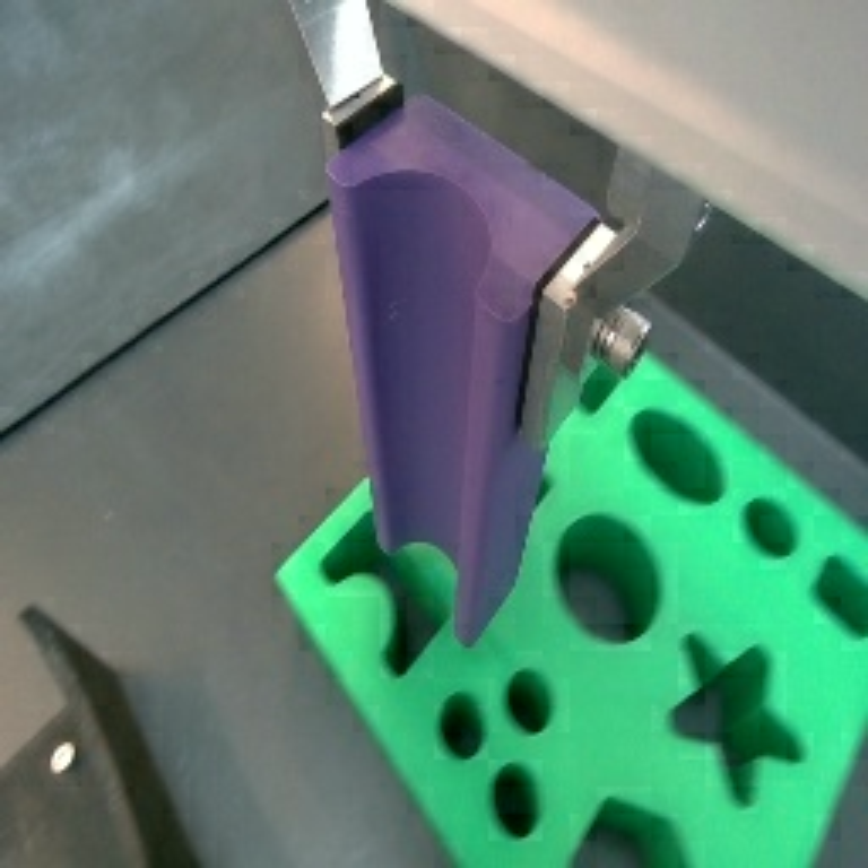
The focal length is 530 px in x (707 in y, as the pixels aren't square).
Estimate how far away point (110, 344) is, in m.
0.39
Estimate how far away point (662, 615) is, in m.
0.25
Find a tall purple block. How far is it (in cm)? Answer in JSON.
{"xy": [449, 235], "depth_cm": 12.5}
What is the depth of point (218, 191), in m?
0.43
